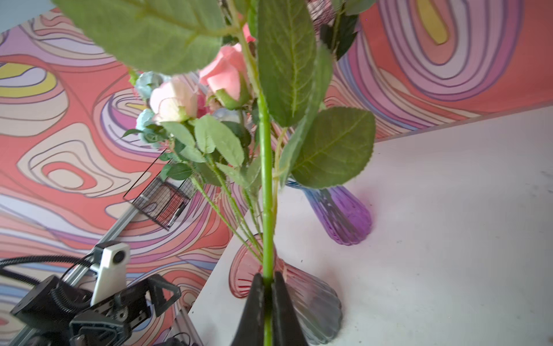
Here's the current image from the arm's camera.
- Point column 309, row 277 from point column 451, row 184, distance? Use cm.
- 33.3 cm
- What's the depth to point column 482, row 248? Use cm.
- 29.8 cm
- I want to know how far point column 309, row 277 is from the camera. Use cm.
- 35.6 cm
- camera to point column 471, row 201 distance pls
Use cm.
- 34.4 cm
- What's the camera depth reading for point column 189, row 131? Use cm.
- 28.3 cm
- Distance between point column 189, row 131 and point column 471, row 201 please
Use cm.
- 49.5 cm
